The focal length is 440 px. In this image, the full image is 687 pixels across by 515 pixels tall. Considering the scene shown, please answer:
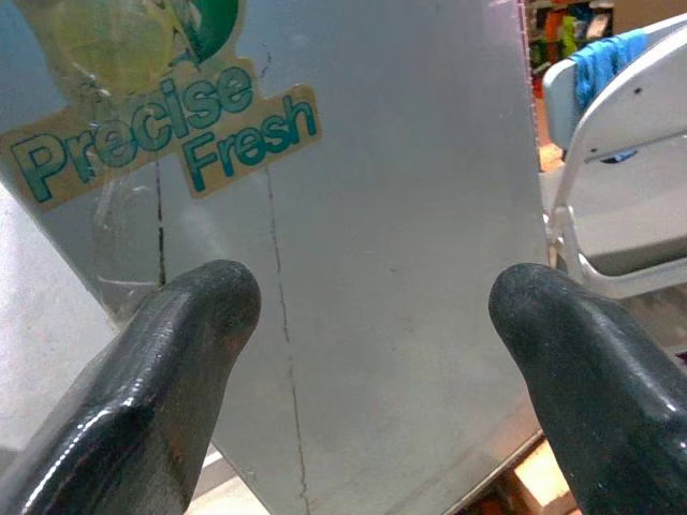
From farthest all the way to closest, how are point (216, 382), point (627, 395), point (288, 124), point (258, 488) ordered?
point (258, 488), point (288, 124), point (216, 382), point (627, 395)

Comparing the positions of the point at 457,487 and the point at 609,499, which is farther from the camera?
the point at 457,487

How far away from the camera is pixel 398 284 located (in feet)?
1.50

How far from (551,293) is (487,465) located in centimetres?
76.3

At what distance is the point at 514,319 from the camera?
0.09 m

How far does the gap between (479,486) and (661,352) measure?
777 mm

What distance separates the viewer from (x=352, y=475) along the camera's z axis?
52.8cm

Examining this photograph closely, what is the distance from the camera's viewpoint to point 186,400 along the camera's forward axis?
68 millimetres

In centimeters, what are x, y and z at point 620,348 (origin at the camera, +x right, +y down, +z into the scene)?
(4.0, 1.3, 6.3)

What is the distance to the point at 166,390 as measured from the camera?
0.06 metres

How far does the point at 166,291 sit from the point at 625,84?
612 millimetres

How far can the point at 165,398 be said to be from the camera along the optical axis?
2.41 inches

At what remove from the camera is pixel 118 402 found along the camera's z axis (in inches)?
2.24

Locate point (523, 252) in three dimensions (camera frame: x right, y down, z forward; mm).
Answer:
(223, -5, 546)

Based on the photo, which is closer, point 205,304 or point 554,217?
point 205,304

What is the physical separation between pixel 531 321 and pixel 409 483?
0.60m

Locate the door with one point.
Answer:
(161, 130)

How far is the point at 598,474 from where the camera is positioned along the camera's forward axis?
0.07 m
